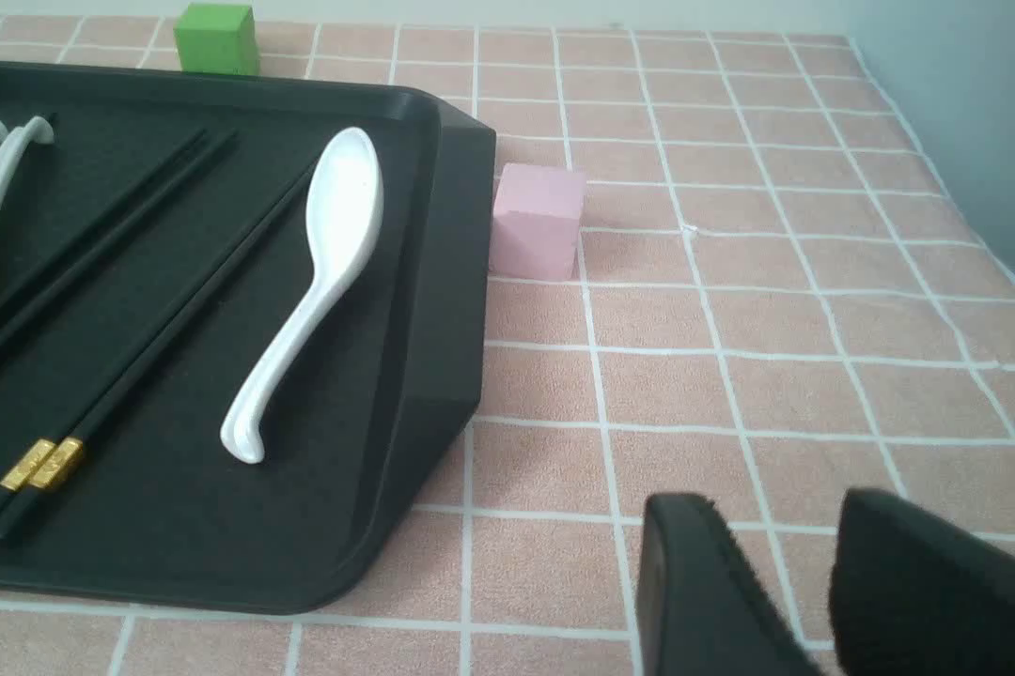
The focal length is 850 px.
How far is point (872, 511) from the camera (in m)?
0.10
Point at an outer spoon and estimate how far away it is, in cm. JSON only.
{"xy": [324, 272], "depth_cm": 34.4}
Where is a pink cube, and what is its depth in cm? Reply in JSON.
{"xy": [536, 220], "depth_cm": 35.1}
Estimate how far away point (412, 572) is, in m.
0.27
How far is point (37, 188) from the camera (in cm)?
40.5
